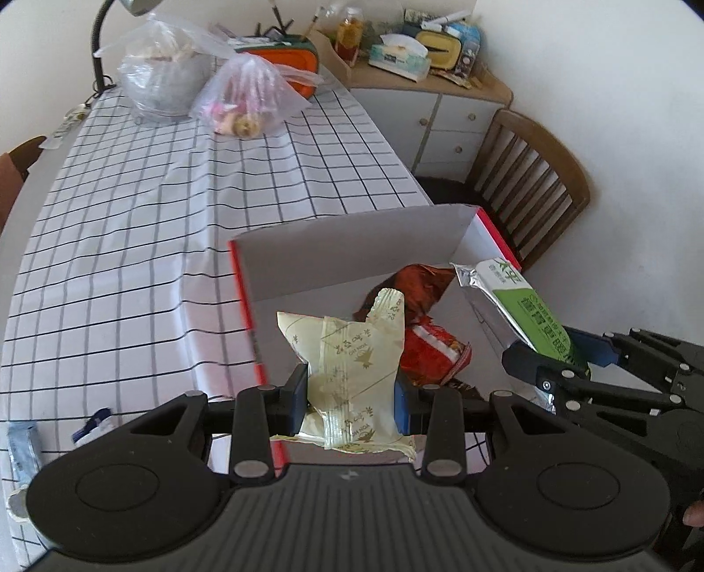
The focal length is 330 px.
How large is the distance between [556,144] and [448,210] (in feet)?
2.427

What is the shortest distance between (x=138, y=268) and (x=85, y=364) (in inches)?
5.57

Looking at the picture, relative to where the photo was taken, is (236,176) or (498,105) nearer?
(236,176)

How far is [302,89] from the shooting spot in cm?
55.9

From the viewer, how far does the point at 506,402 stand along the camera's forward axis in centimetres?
8.6

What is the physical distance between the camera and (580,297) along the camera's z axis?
85.1 centimetres

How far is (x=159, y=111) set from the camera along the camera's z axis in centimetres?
52.0

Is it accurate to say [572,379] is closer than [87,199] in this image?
Yes

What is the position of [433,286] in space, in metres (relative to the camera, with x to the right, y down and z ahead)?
(0.088, -0.007, 0.337)

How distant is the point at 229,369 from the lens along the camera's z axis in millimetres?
317

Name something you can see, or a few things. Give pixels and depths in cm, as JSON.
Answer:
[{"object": "desk", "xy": [132, 247], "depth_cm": 37.6}]

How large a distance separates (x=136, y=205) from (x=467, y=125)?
96.1cm

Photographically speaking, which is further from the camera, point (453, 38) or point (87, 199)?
point (453, 38)

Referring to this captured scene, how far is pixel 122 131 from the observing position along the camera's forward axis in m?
0.524

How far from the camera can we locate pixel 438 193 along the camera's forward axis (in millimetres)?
1048

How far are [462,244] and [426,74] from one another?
0.703 metres

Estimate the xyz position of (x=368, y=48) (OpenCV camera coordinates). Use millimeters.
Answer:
(57, -720, 772)

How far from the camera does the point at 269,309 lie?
361 mm
